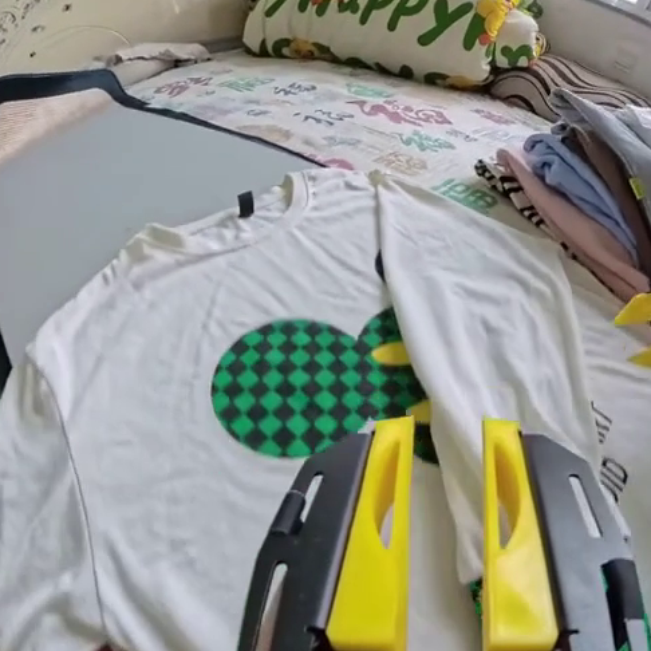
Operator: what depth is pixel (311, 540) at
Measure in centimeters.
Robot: Roughly 7 cm
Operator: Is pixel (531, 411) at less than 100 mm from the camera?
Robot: No
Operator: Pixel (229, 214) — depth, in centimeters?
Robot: Roughly 47 cm
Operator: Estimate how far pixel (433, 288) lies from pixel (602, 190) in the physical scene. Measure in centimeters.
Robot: Roughly 32 cm
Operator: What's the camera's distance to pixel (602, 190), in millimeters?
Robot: Roughly 421 mm
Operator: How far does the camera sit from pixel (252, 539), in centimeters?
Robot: Roughly 21 cm
